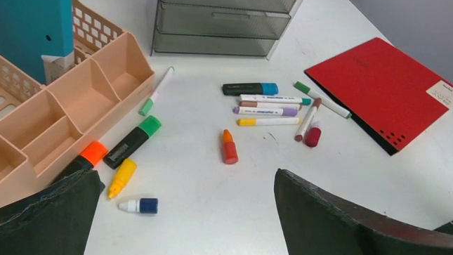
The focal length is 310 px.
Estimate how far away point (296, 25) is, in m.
0.738
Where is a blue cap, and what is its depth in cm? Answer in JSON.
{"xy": [270, 86], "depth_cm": 57.4}
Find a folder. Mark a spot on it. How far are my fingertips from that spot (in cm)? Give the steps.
Where the fingertips would meet: at (184, 176), depth ≈ 14.9 cm
Folder: at (395, 96), depth ≈ 64.4 cm
Ahead = object depth - fingertip depth = 64.4 - 14.9 = 49.5 cm
Right of the fingertips ≈ 44.5 cm
Down from the fingertips ≈ -10.8 cm
Straight-line distance = sqrt(ahead^2 + right^2 + down^2) = sqrt(49.5^2 + 44.5^2 + (-10.8)^2) = 67.4 cm
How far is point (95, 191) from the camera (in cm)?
14.8
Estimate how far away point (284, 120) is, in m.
0.548
